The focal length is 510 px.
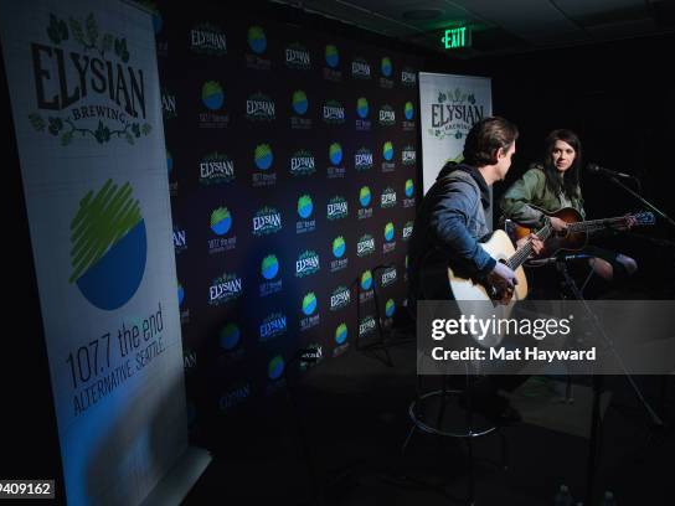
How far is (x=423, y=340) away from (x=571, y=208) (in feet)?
5.75

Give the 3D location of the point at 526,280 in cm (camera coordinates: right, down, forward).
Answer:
(117, 17, 314)

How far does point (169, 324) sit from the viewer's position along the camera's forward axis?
2.43 meters

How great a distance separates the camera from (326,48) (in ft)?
12.6

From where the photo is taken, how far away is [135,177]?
2.15 meters

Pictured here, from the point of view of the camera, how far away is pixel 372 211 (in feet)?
15.0

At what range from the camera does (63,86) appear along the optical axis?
1.74 meters

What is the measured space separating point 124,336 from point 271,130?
177 cm

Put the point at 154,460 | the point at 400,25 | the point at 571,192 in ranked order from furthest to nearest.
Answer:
1. the point at 400,25
2. the point at 571,192
3. the point at 154,460

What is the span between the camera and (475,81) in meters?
5.46

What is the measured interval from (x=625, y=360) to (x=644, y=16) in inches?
119

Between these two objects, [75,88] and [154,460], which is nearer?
[75,88]

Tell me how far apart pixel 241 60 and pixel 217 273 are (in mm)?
1295

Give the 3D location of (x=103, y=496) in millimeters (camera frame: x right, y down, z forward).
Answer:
(-901, 940, 1995)

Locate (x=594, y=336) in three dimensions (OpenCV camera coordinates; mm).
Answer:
(1296, 421, 2548)

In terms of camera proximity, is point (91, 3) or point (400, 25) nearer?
point (91, 3)

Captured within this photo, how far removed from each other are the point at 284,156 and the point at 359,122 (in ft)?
3.37

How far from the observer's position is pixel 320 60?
3802 mm

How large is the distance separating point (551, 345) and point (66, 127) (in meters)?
3.57

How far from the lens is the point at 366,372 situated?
3930 millimetres

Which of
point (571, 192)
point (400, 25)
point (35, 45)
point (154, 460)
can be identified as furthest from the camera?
point (400, 25)

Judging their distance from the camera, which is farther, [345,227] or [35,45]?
[345,227]

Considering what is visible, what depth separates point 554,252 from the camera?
11.8 ft
